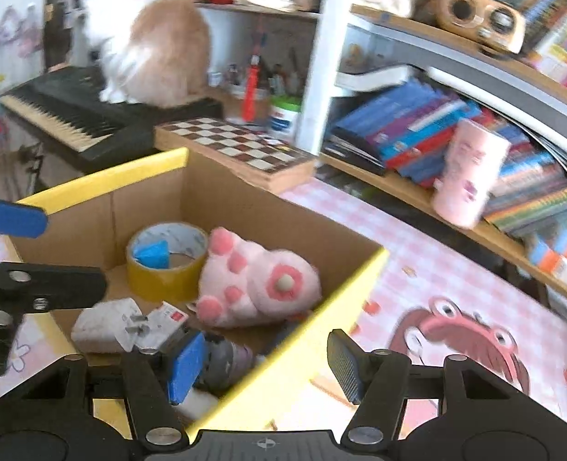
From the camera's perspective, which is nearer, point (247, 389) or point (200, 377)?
point (247, 389)

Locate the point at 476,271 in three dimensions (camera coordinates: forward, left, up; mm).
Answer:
(487, -310, -60)

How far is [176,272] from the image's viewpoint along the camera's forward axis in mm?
299

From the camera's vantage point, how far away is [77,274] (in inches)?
4.60

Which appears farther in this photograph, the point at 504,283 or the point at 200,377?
the point at 504,283

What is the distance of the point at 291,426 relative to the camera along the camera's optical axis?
0.778 ft

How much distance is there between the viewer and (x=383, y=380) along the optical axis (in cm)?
7.5

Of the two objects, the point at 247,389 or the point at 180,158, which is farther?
the point at 180,158

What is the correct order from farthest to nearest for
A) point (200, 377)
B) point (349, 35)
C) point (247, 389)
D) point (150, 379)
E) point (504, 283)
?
point (349, 35), point (504, 283), point (200, 377), point (247, 389), point (150, 379)

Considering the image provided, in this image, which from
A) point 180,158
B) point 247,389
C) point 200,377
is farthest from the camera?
point 180,158

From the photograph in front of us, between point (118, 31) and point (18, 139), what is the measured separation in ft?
6.96

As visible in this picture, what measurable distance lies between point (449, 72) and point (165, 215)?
0.63 metres

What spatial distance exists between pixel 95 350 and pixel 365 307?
279 mm

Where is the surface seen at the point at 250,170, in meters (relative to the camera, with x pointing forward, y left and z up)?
(0.516, 0.050, 0.091)

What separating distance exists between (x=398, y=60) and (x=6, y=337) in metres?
0.85

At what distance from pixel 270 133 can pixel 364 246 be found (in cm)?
53.7

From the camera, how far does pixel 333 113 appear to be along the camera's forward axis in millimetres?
628

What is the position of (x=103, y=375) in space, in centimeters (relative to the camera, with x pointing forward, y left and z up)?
(7.7, 4.8, -3.8)

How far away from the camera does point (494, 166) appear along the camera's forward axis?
0.45 metres

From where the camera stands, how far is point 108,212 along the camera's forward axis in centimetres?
30.2

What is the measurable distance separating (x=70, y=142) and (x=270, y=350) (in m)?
0.60

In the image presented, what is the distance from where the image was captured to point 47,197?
0.24 m

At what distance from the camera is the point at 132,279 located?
306mm
